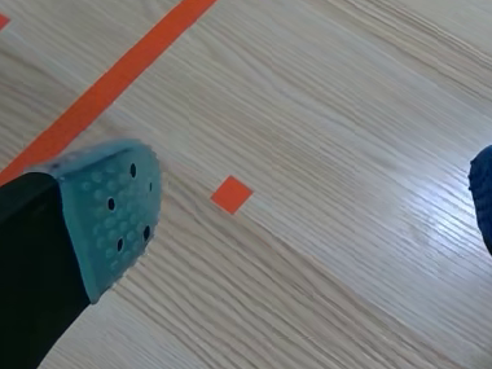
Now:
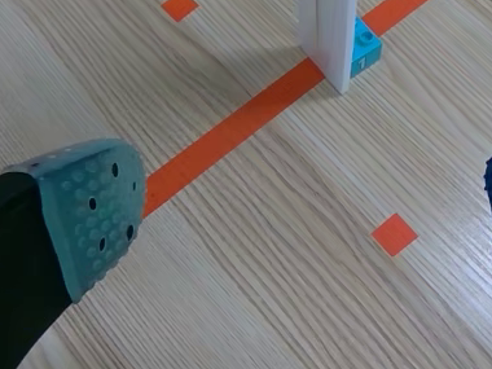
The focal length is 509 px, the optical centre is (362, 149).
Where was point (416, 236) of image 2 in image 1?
[252, 192]
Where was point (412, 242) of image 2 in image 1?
[249, 198]
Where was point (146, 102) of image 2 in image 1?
out of view
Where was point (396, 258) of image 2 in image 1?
[236, 214]
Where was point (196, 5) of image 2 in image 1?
[7, 20]
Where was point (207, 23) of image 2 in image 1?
[22, 35]
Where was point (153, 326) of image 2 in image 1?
hidden
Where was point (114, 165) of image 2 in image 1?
on the gripper
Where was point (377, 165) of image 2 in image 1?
[207, 136]
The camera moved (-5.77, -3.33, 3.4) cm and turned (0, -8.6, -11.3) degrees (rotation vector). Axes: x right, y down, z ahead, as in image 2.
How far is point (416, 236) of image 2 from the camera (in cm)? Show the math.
Match in image 1: (252, 192)
Lens distortion: small
Corrected for the turn = (252, 192) rotated by (0, 8.6, 11.3) degrees = (323, 177)
Shift in x = 323 - 416 = -93 px
Pixels from centre = 323 - 362 = -39 px
Depth = (focal length * move right - pixels from centre * move ahead) / shift = (509 * (-5.77) - (-39) * 3.4) / (-93) = (-2936.93 - (-132.6)) / (-93) = -2804.33 / (-93) = 30.2 cm
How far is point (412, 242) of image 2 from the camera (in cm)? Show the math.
Match in image 1: (249, 198)
Lens distortion: small
Corrected for the turn = (249, 198) rotated by (0, 8.6, 11.3) degrees = (319, 182)
Shift in x = 319 - 412 = -93 px
Pixels from centre = 319 - 362 = -43 px
Depth = (focal length * move right - pixels from centre * move ahead) / shift = (509 * (-5.77) - (-43) * 3.4) / (-93) = (-2936.93 - (-146.2)) / (-93) = -2790.73 / (-93) = 30.0 cm
